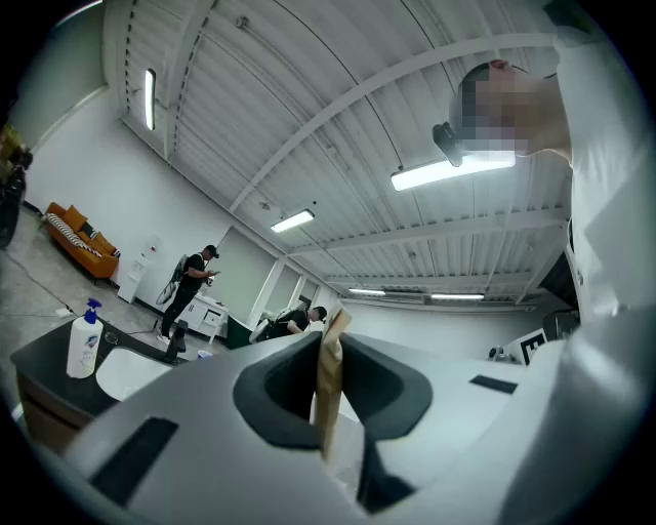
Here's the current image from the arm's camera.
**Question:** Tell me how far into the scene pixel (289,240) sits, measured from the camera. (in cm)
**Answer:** 381.8 centimeters.

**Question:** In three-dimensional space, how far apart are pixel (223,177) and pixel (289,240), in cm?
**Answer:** Somewhere around 202.7 centimeters.

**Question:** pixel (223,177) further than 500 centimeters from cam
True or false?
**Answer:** False

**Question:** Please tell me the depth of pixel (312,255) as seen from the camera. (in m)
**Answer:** About 4.157 meters.

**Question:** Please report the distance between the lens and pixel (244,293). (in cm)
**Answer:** The camera is 352.3 centimeters from pixel (244,293).

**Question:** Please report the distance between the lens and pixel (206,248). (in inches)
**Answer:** It's roughly 83.0 inches from the lens.

